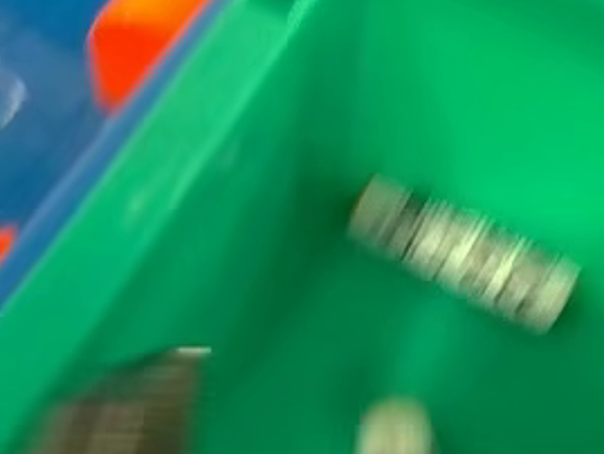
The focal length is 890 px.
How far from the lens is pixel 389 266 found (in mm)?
213

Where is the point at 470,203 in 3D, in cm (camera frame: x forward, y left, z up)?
(20.8, -3.9, 0.5)

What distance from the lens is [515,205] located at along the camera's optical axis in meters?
0.202

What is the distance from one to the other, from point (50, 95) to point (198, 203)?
11.8 centimetres

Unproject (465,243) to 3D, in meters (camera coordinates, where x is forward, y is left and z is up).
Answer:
(0.209, -0.038, -0.004)

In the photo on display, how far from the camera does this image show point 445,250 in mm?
209

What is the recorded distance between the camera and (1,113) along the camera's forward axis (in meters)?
0.225

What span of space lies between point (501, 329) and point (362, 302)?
33 millimetres

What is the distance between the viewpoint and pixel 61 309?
0.106 meters

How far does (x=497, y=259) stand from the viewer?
0.680 ft

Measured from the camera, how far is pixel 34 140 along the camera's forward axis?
0.724 ft

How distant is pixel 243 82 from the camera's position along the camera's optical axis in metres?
0.129

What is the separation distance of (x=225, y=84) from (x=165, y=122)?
0.44 inches

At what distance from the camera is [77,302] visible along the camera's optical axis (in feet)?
0.351

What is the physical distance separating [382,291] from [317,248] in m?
0.018

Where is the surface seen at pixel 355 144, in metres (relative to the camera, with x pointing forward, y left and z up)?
(0.206, -0.012, 0.018)
